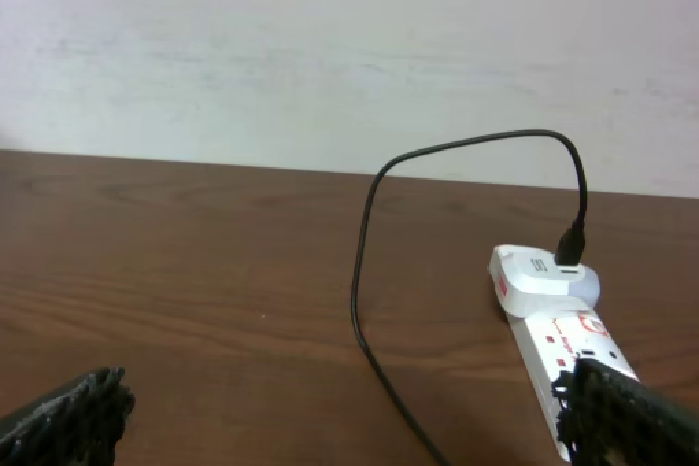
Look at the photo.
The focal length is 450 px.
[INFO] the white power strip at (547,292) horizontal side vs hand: right
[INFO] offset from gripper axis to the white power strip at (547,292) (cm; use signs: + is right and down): (15.2, 9.3)
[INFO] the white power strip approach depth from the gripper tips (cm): 20.5
